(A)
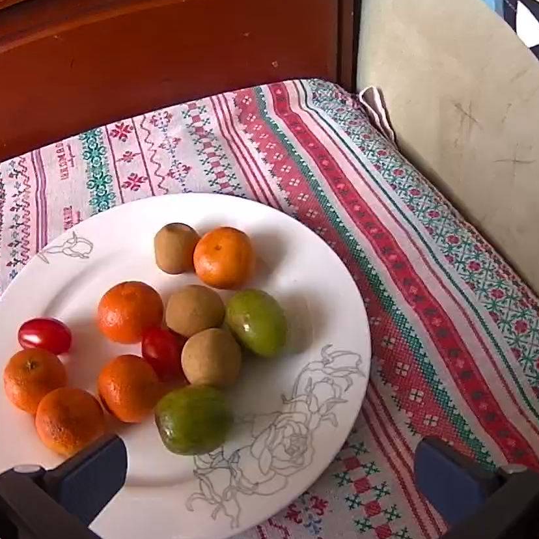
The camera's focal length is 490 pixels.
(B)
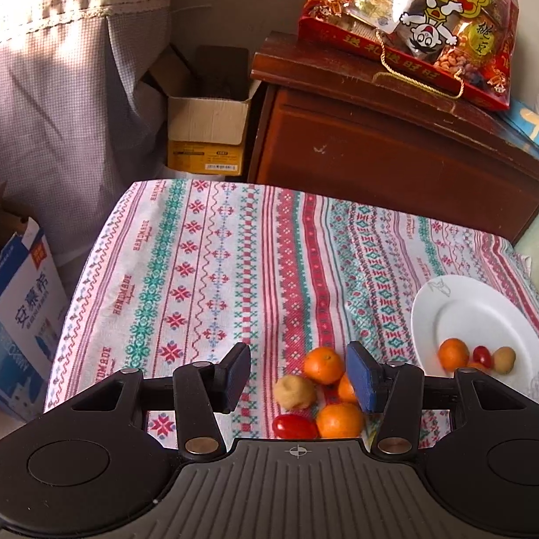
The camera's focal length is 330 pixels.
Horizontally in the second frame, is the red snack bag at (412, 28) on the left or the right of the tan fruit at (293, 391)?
Right.
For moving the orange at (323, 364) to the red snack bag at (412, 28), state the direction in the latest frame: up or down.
Up.
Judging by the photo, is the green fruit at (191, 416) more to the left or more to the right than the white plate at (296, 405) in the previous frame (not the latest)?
Left.
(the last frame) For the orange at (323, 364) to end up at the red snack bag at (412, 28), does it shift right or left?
Right.
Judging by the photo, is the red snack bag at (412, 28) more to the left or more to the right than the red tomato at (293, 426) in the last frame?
Right.
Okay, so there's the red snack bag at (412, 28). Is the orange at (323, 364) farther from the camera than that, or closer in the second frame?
Closer.
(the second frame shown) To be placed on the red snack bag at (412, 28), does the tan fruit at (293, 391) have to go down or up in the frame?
Up.
